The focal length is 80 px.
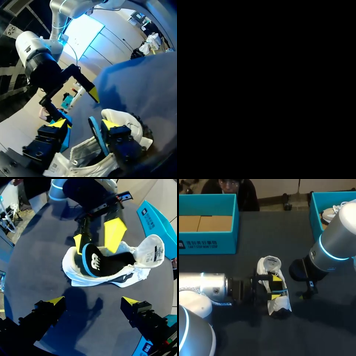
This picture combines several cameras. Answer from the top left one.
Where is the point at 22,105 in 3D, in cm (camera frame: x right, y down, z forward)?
(-452.9, 116.3, 386.4)

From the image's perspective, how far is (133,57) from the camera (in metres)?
1.832

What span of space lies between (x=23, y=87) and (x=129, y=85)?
6.353 meters

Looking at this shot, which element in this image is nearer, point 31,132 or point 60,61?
point 31,132

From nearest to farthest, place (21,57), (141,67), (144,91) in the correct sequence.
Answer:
(21,57) → (144,91) → (141,67)

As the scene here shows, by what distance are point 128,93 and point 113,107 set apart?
0.272 feet

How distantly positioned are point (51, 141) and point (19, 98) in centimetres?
648.3

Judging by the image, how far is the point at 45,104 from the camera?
0.168 metres

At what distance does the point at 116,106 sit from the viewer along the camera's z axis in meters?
0.290

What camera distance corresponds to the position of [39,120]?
189.3cm

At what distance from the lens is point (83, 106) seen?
26.18 inches

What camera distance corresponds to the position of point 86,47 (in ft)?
4.942

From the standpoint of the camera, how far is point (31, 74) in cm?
10.5

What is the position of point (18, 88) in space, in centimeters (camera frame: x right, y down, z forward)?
(-510.3, -5.3, 396.5)

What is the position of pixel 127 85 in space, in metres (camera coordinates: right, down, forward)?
(0.171, -0.013, 0.309)

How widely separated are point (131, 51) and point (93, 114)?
94.54 inches

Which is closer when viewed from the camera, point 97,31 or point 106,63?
point 97,31

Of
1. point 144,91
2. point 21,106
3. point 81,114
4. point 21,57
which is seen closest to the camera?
point 21,57

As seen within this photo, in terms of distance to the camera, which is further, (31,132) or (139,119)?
(31,132)

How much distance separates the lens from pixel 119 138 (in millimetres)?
63

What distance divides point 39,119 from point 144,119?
255.3cm

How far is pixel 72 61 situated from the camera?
80.97 inches

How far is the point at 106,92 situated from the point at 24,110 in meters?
2.535
